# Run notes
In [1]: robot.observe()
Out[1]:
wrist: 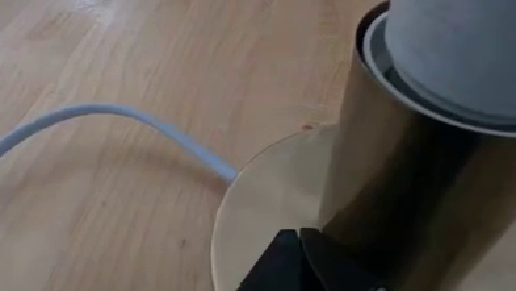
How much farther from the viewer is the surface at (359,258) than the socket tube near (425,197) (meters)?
That's about 0.022 m.

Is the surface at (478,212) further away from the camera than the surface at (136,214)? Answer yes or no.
no

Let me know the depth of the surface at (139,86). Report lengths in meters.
Approximately 0.205 m.

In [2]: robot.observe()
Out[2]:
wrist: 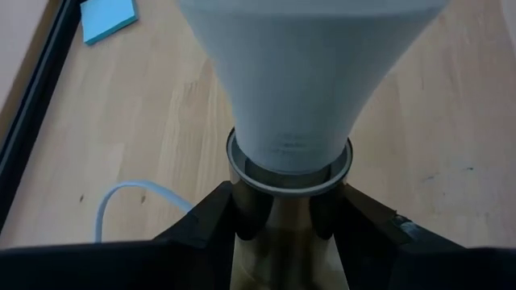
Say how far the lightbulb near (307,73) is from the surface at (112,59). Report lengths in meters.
About 0.330 m, straight-line.

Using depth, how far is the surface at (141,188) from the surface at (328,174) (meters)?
Around 0.214 m, point to point.

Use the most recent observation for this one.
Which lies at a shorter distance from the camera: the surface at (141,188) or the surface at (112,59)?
The surface at (141,188), it seems.

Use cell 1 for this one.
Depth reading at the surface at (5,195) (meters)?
0.159 m.

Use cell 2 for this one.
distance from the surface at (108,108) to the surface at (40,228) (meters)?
They're about 0.135 m apart.

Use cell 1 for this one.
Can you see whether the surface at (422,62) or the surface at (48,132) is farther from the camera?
I'd go with the surface at (48,132).

